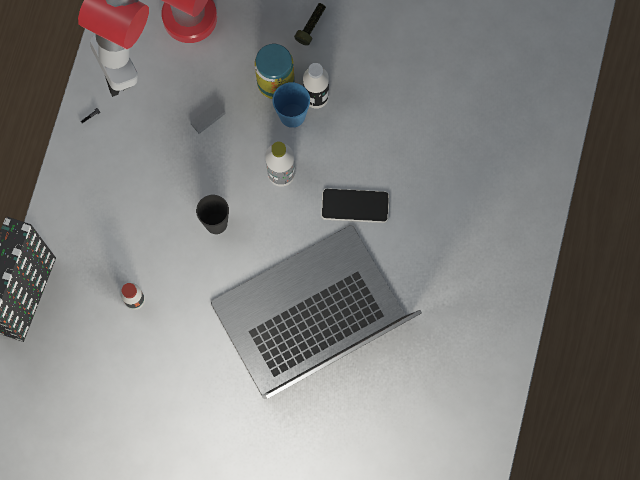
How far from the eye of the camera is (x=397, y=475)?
3087mm

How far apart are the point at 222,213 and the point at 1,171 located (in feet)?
3.738

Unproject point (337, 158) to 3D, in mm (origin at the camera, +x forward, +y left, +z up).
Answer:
(3259, -38, 176)

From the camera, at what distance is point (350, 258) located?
10.468ft

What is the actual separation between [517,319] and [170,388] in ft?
2.424

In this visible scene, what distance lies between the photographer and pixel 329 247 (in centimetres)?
319.7

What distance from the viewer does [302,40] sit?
3.300 metres

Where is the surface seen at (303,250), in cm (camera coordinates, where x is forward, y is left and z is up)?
(319.7, 3.5, -2.2)

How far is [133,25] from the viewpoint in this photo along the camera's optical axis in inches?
110.80

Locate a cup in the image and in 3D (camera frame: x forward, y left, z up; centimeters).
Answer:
(291,104), at (328.7, 6.2, 29.5)

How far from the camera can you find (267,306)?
124.66 inches

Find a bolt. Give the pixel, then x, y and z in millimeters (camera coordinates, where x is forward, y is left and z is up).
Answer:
[310,25], at (3308, 21, 470)

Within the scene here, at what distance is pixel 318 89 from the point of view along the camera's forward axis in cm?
317.6

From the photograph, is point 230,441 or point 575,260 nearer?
point 230,441

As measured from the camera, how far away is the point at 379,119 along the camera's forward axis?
3.280 m

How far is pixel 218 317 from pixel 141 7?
70.3cm

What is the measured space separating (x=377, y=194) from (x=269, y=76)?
341mm
